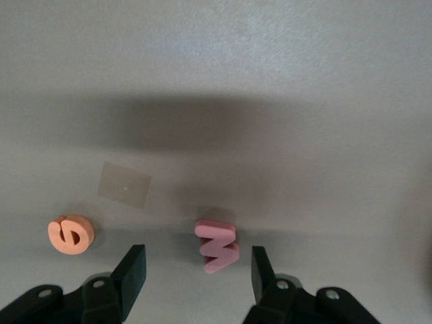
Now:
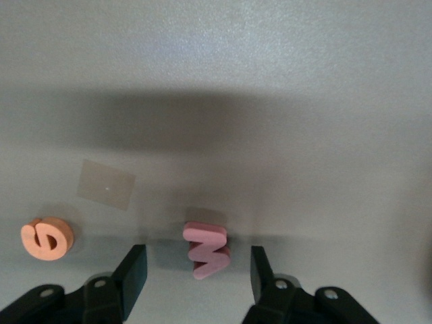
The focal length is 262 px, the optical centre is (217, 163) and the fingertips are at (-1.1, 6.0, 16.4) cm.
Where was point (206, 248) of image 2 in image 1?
[216, 244]
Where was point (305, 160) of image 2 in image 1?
[308, 162]
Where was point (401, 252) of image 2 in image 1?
[402, 249]
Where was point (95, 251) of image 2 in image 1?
[114, 246]
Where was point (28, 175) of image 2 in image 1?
[54, 176]
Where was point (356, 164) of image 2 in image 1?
[357, 165]
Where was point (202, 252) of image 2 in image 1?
[213, 247]
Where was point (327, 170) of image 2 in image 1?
[330, 171]
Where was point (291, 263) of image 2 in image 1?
[296, 259]
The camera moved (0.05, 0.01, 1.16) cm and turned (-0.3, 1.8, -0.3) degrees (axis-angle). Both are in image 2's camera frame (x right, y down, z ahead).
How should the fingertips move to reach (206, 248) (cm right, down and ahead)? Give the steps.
Same point in image 1: (216, 244)
Lens distortion: small
Corrected for the turn = (216, 244) rotated by (0.3, -1.8, 0.3) degrees = (207, 243)
Parallax in y = 243 - 248 = -5 px, too small to triangulate
Estimated depth: about 15.4 cm
Right of the camera = (x - centre x) * depth / focal length = (206 - 217) * 15.4 / 262 = -0.6 cm
Down from the camera = (y - centre y) * depth / focal length = (248 - 163) * 15.4 / 262 = 5.0 cm
Offset = (right, down, depth) - fingertips = (-0.6, 5.0, 15.4) - (-1.1, 6.0, 16.4) = (0.5, -1.0, -1.0) cm
Between the fingers? maybe
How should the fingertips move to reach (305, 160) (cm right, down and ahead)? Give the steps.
Same point in image 1: (308, 162)
Lens distortion: small
Corrected for the turn = (308, 162) rotated by (0.3, -1.8, 0.3) degrees = (299, 161)
Parallax in x = 299 - 305 = -6 px, too small to triangulate
Estimated depth: about 14.4 cm
Right of the camera = (x - centre x) * depth / focal length = (305 - 217) * 14.4 / 262 = 4.8 cm
Down from the camera = (y - centre y) * depth / focal length = (160 - 163) * 14.4 / 262 = -0.2 cm
Offset = (right, down, depth) - fingertips = (4.8, -0.2, 14.4) - (-1.1, 6.0, 16.4) = (5.9, -6.2, -2.0) cm
Between the fingers? no
